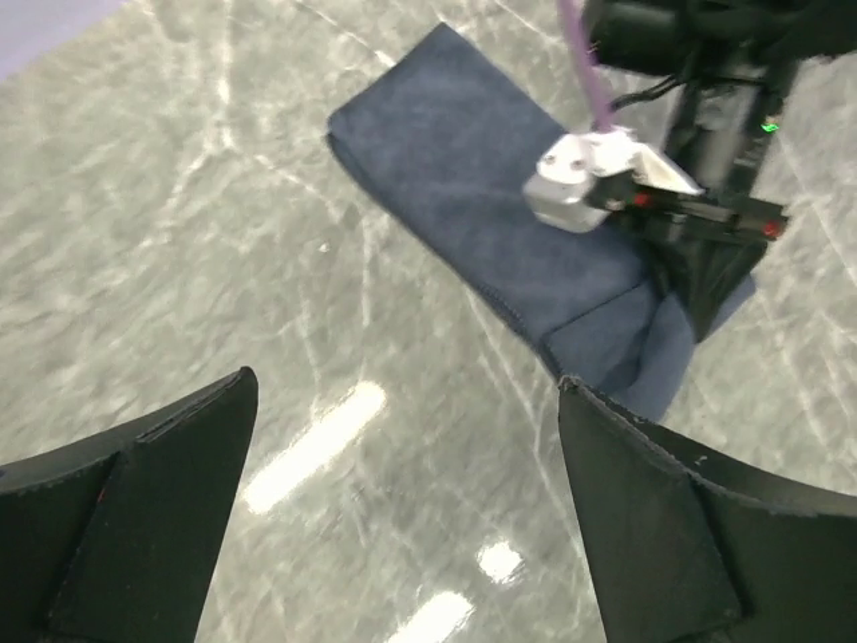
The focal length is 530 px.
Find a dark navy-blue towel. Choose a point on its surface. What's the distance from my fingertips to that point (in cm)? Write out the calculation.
Where the fingertips would meet: at (405, 387), depth ≈ 14.9 cm
Dark navy-blue towel: at (445, 141), depth ≈ 41.2 cm
Forward = object depth − fingertip depth = 41.2 − 14.9 = 26.3 cm
Right of the fingertips ≈ 2.1 cm
Down from the fingertips ≈ -16.2 cm
Straight-line distance = √(forward² + right² + down²) = √(26.3² + 2.1² + (-16.2)²) = 31.0 cm
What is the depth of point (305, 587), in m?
0.343
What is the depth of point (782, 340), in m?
0.390
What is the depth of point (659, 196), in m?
0.280
